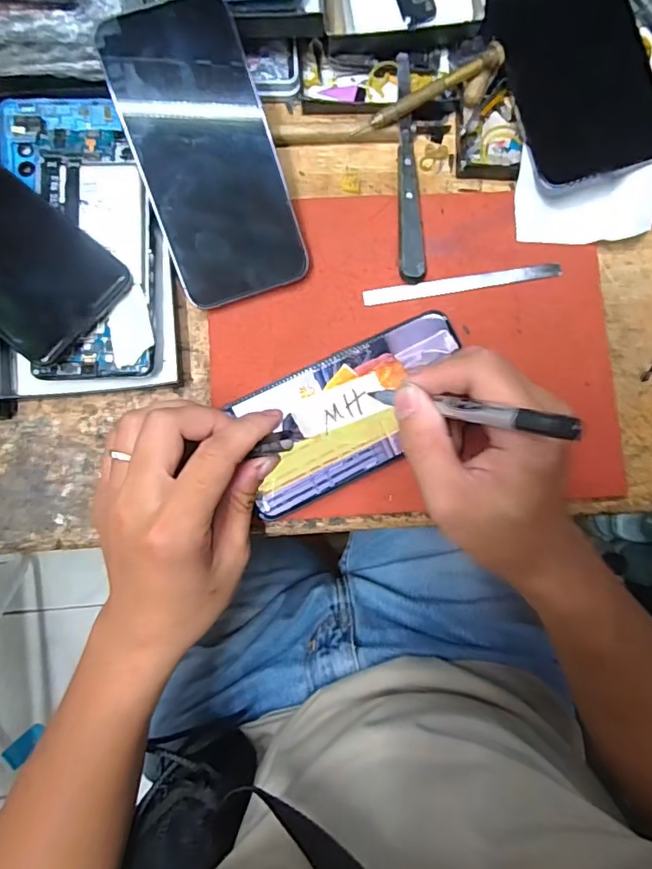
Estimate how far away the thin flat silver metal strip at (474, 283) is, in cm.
32.7
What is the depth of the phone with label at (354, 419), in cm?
31.1
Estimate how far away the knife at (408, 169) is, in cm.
32.3
